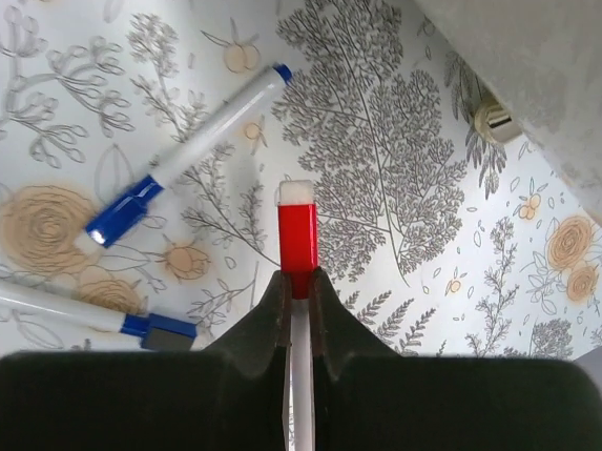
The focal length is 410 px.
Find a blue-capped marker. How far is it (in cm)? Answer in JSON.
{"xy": [124, 212], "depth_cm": 16.2}
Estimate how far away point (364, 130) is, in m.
0.20
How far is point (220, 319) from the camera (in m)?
0.21
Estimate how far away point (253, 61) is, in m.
0.17
